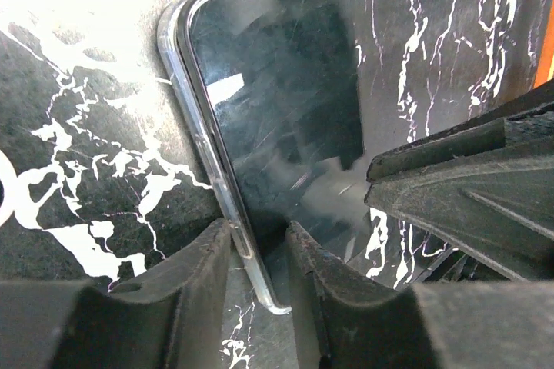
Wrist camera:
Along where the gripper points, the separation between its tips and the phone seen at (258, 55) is 4 centimeters.
